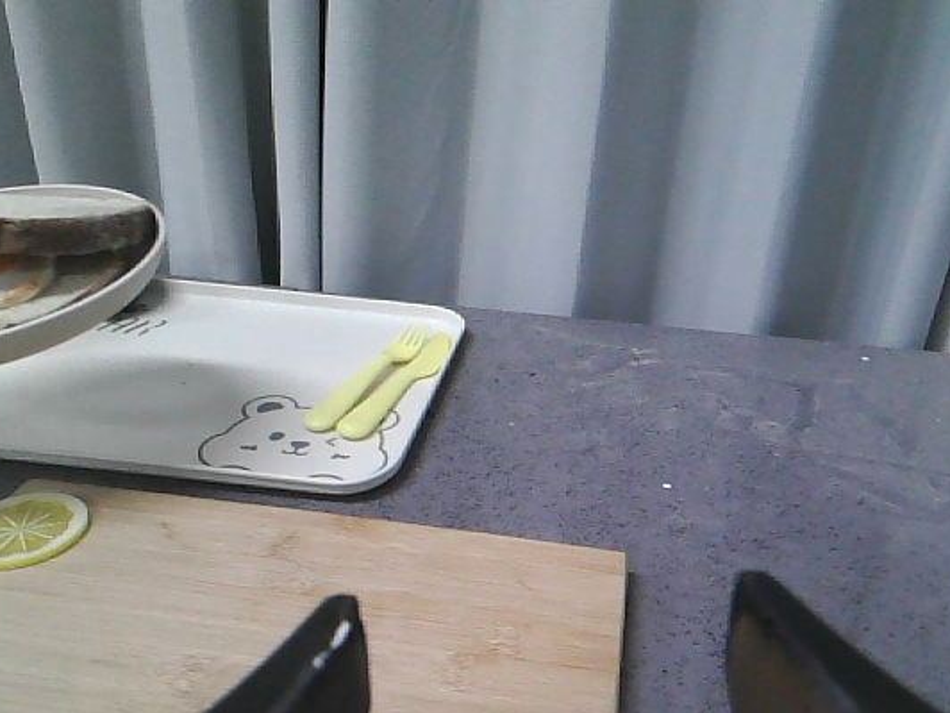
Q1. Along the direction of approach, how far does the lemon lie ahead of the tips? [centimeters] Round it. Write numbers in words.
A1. twenty-nine centimetres

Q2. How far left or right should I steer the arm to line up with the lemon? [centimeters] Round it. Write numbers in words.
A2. twenty-six centimetres to the left

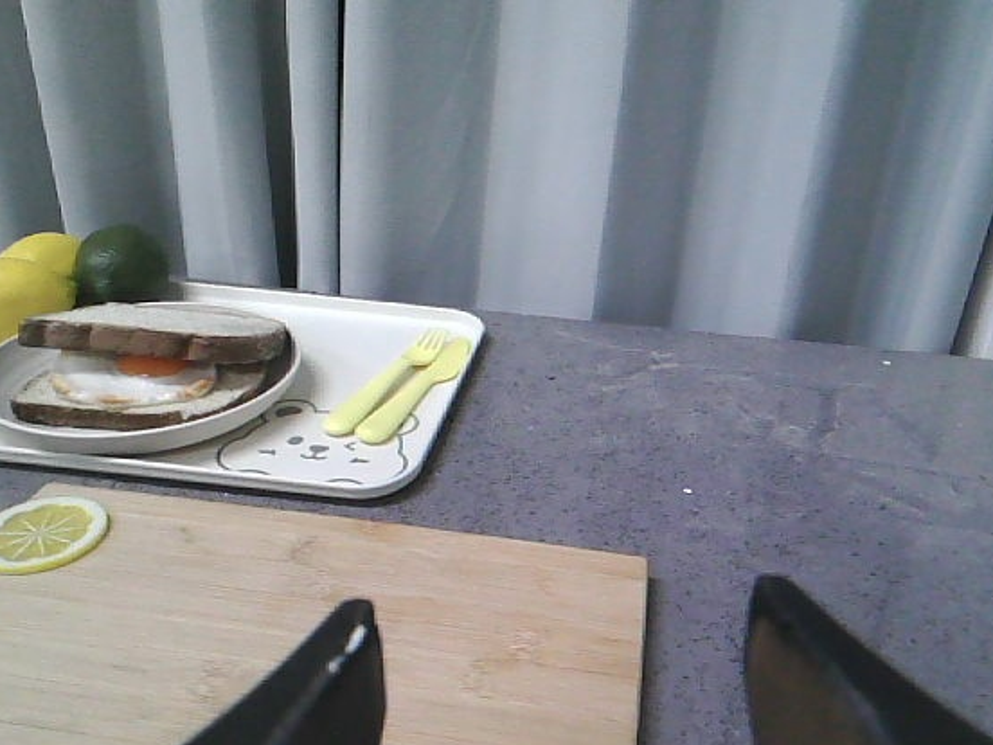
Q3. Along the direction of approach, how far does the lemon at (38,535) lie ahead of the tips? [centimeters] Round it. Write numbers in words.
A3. twenty-nine centimetres

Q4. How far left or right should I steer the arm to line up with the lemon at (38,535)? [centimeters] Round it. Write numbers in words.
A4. twenty-six centimetres to the left

